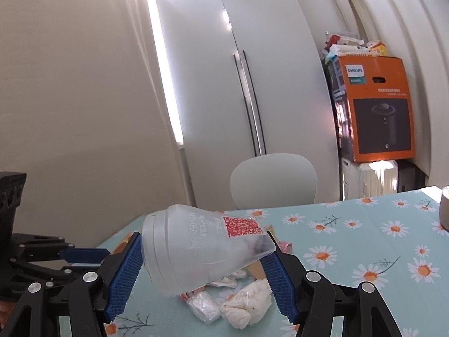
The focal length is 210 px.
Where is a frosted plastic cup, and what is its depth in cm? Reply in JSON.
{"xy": [192, 247], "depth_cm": 10.2}
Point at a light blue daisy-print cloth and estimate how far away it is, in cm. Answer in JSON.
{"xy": [334, 244], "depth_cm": 30.6}
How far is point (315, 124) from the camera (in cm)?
105.3
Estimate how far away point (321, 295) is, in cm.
5.8
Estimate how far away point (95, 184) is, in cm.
54.1
